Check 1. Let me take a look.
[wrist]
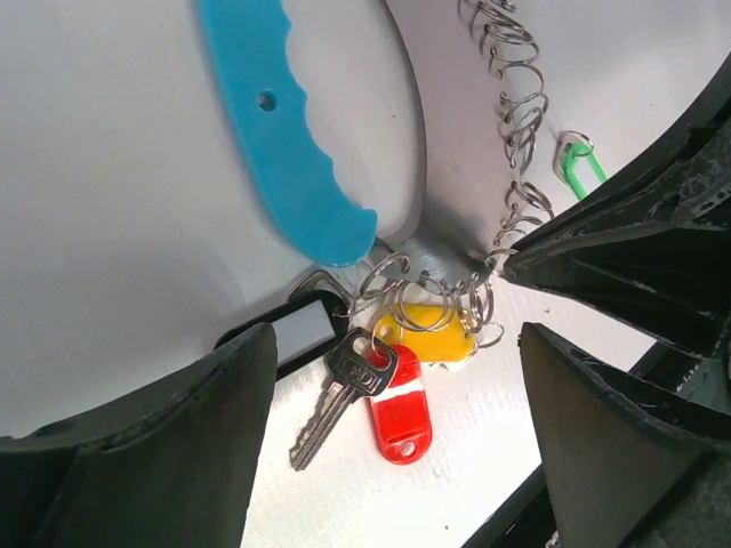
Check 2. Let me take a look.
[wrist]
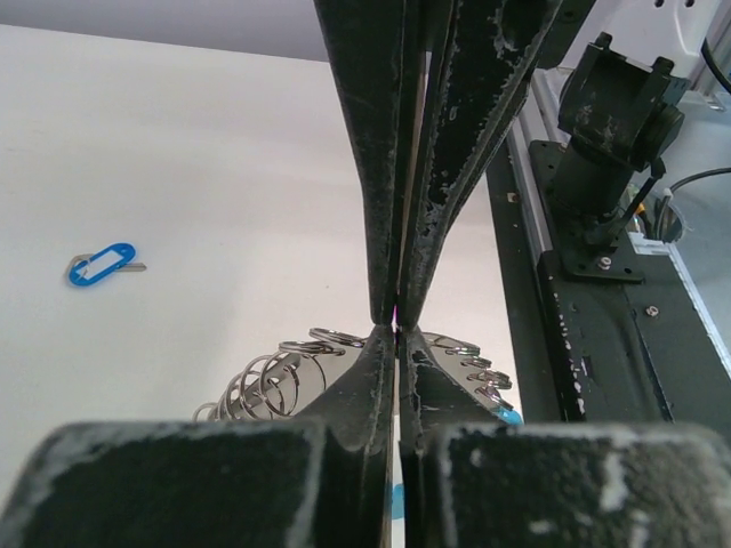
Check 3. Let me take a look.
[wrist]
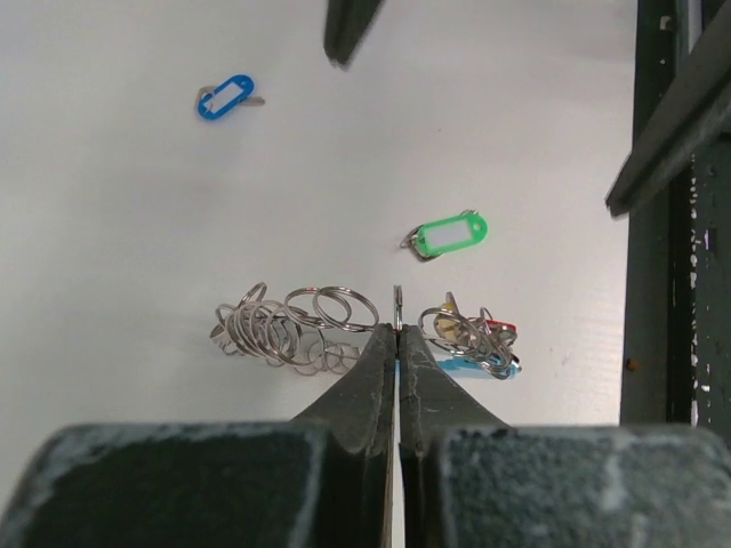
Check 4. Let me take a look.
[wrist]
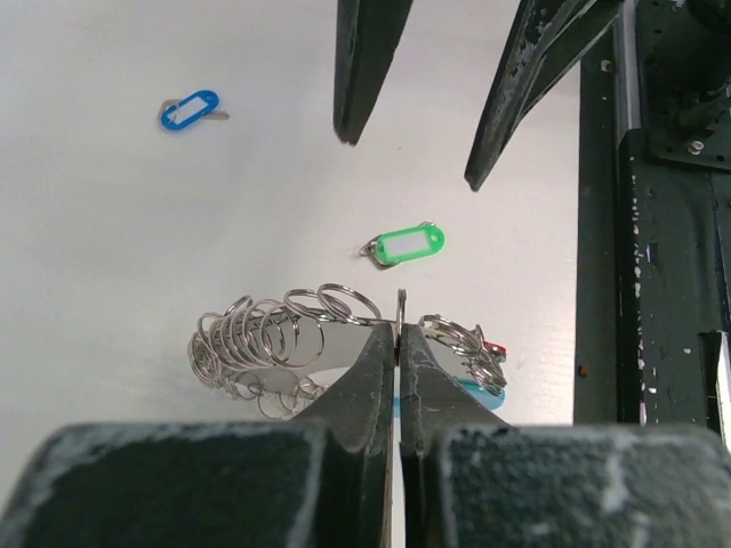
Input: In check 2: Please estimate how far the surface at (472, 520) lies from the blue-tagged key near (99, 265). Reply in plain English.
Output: Around 40.0 cm.
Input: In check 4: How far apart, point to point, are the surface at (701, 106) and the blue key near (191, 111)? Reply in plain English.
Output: 40.3 cm or so.
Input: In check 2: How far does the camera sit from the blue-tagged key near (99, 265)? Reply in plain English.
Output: Approximately 37.5 cm.
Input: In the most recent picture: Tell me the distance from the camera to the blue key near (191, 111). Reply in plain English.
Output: The camera is 39.0 cm from the blue key near (191, 111).
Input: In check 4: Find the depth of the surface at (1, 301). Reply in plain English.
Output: 32.4 cm, roughly.
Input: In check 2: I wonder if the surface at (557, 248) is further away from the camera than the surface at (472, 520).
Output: yes
